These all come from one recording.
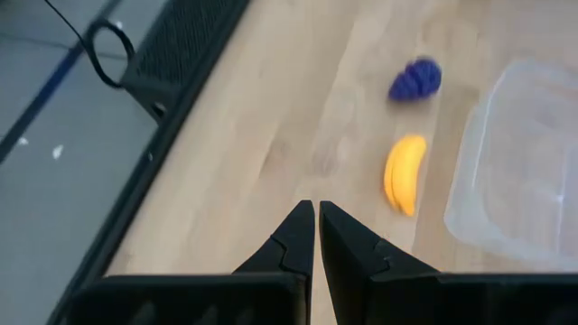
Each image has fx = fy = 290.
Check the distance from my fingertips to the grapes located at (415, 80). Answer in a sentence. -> The gap is 29.8 cm.
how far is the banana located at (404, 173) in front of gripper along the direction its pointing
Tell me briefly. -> About 19.0 cm, forward only.
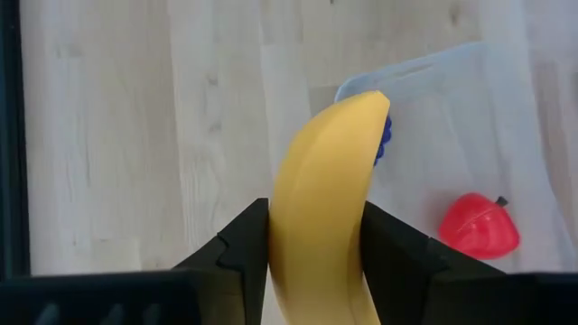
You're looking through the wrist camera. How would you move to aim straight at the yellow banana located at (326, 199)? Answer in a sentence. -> Move 0.0 cm right and 1.7 cm up to align with the yellow banana located at (326, 199).
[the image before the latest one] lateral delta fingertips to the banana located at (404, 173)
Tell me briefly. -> Maybe 10.8 cm right.
